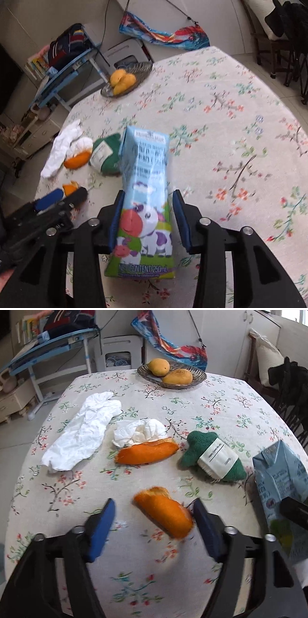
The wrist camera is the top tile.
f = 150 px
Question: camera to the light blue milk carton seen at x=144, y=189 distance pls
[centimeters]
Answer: 10.5 cm

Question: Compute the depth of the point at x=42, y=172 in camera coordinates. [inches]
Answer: 9.1 in

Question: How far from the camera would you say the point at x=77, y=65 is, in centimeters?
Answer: 78.7 cm

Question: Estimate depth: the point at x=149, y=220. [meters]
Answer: 0.091 m

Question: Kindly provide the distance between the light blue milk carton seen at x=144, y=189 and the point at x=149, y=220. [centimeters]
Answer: 2.4 cm

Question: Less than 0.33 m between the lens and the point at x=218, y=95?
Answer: yep

